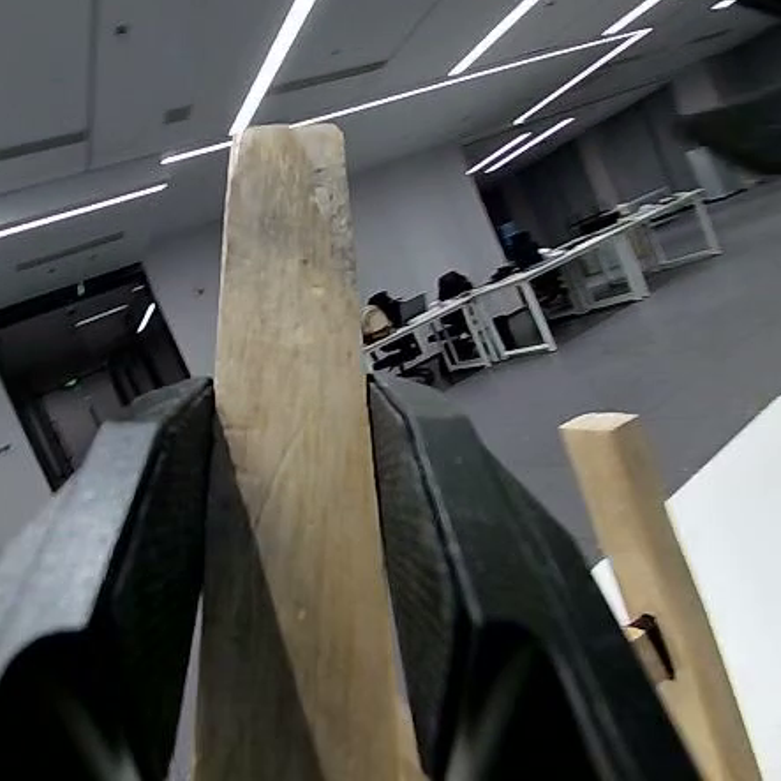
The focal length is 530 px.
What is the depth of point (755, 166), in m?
0.184
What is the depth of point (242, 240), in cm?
11.0
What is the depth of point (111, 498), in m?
0.064
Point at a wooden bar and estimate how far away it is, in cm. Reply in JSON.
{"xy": [607, 446], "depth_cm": 17.0}
